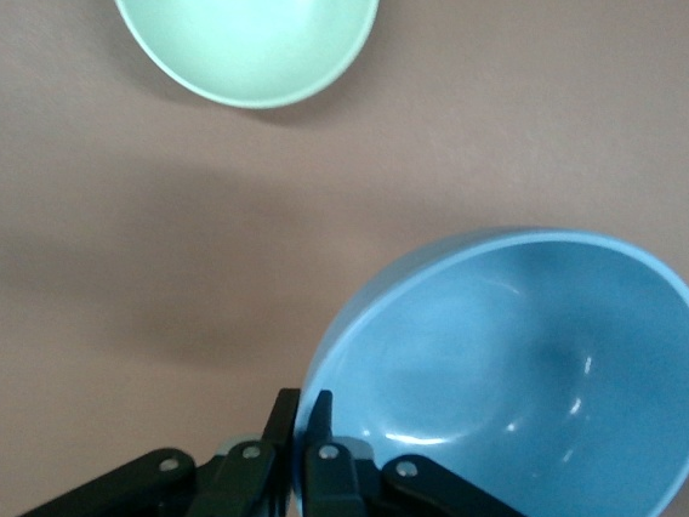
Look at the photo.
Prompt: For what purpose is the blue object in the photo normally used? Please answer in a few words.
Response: Holding or serving food.

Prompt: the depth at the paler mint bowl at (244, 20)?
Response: Measured from the camera, the paler mint bowl at (244, 20) is 27.7 cm away.

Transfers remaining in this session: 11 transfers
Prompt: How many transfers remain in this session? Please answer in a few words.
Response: 11 transfers.

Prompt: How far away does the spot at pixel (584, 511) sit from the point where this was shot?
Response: The spot at pixel (584, 511) has a depth from the camera of 16.4 cm.

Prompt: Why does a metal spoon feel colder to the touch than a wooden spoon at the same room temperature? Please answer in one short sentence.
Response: Metal conducts heat away from the skin faster than wood does.

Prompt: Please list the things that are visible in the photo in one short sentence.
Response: A mint green bowl, a blue bowl and a black gripper are visible on a plain surface.

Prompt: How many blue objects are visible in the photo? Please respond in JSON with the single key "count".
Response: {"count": 1}

